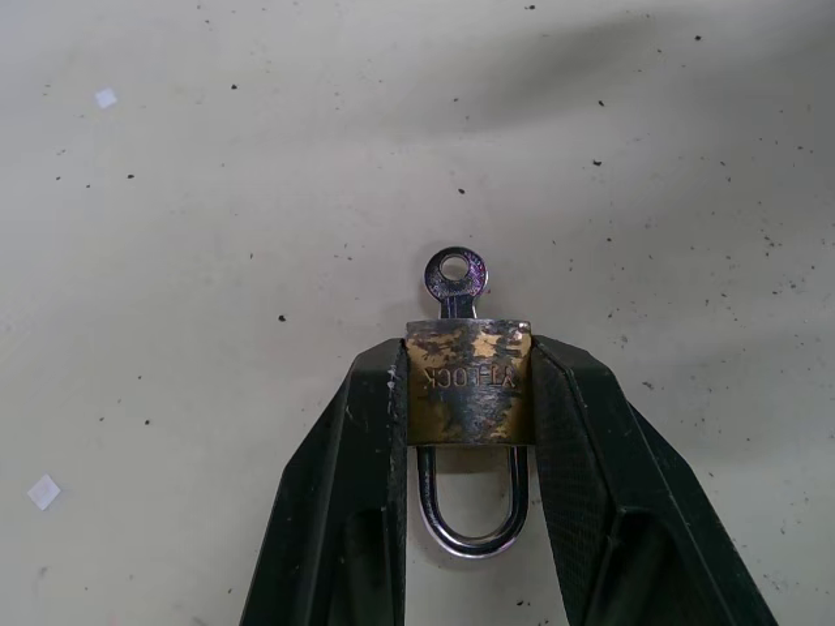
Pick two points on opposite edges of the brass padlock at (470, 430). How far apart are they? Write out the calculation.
Real size ≈ 5.9 cm
Opposite edges: (466, 249), (474, 557)
Apparent size = sqrt((474 - 466)^2 + (557 - 249)^2) = 308 px
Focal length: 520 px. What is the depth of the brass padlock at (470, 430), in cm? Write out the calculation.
Depth = focal length * real size / apparent size = 520 * 5.9 / 308 = 10.0 cm
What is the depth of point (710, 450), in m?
0.099
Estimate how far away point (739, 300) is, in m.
0.109
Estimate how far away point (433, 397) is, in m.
0.092
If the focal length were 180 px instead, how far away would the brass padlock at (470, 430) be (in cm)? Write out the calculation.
Depth = focal length * real size / apparent size = 180 * 5.9 / 308 = 3.4 cm
